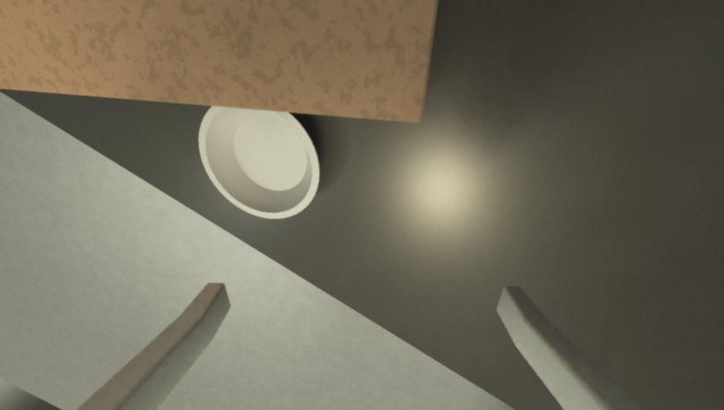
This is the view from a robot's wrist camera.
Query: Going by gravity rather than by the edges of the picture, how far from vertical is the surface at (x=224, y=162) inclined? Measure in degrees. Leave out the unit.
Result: 34
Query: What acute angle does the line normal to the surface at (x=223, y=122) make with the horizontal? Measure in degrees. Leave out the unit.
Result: 32
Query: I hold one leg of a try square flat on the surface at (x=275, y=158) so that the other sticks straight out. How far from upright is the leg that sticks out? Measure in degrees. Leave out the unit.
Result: 0
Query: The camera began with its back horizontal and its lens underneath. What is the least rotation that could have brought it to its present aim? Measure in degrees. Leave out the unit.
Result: 31
